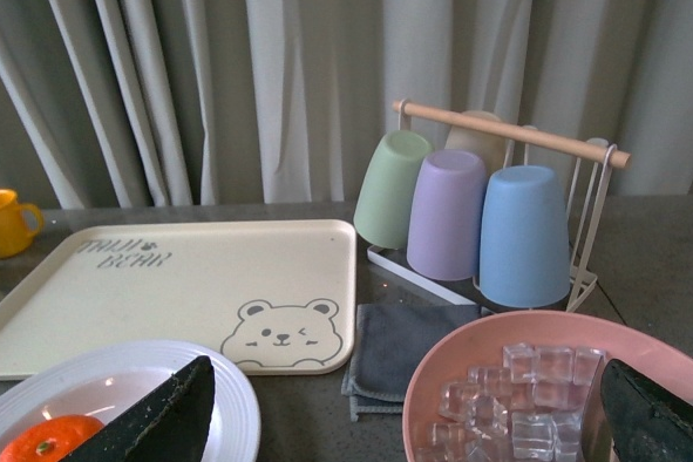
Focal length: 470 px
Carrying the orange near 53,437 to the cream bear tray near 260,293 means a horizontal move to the right in the frame.
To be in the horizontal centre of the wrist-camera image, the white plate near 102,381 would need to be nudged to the right.
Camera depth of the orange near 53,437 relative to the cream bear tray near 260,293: closer.
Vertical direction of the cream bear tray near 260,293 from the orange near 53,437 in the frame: up
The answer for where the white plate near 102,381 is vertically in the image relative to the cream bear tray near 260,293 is down.
